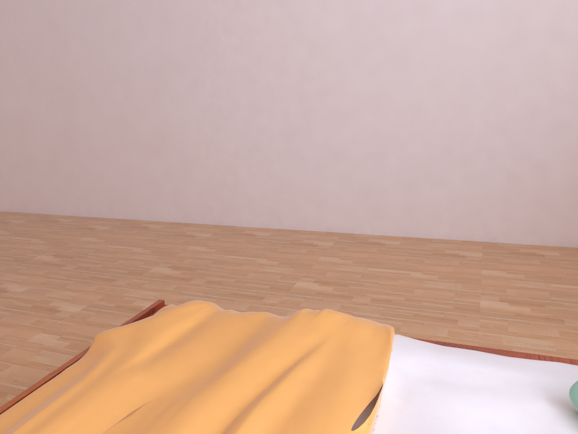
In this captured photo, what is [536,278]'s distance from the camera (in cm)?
229

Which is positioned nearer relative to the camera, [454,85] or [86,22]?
[454,85]

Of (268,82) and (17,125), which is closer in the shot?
(268,82)

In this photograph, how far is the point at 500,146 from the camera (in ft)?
8.77

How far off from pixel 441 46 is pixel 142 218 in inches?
91.4

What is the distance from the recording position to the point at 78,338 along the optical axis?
1929 millimetres

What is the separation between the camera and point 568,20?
7.95ft

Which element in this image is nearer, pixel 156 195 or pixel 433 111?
pixel 433 111

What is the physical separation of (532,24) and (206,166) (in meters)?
2.06

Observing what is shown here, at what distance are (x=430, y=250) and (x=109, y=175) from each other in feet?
7.69

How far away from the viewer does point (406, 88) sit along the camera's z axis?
2771 mm

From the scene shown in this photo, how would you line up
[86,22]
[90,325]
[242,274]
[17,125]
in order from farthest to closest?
1. [17,125]
2. [86,22]
3. [242,274]
4. [90,325]

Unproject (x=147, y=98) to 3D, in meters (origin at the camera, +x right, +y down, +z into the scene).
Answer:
(-0.96, -0.80, 3.39)

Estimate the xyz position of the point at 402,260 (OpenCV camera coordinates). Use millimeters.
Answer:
(589, 227, 2594)

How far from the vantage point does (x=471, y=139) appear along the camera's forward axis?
2715mm

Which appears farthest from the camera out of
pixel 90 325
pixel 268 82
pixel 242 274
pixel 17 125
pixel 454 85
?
pixel 17 125

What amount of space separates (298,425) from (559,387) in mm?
521

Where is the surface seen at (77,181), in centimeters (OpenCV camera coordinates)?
(-161, -27, 380)

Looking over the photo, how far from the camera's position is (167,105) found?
335 cm

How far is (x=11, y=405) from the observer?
40.5 inches

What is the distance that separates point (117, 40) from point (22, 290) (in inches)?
70.9

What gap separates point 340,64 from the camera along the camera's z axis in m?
2.87

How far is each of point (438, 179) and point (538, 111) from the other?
606 mm
